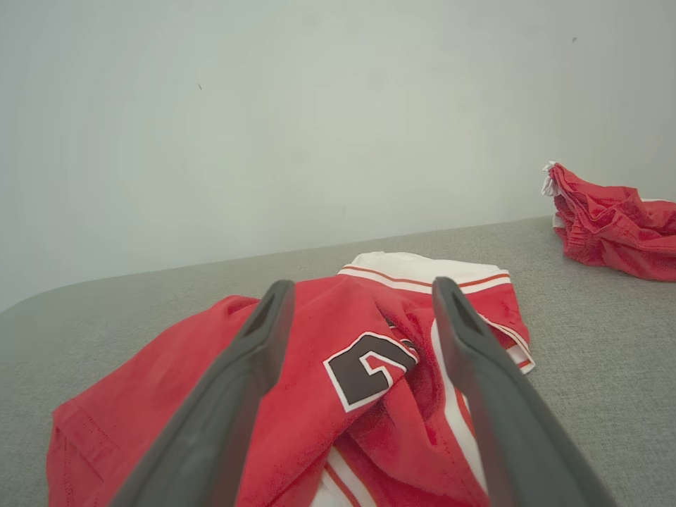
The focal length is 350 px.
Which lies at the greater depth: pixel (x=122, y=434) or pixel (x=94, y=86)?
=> Pixel (x=94, y=86).
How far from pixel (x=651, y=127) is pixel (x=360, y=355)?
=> 23.6 in.
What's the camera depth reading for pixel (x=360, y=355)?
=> 7.7 in.
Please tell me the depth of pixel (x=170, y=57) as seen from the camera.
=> 23.4 in.
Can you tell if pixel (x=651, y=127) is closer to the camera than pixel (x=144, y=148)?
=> Yep.
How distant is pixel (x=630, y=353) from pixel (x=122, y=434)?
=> 13.6 in.
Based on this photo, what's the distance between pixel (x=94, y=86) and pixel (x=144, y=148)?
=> 4.8 in.
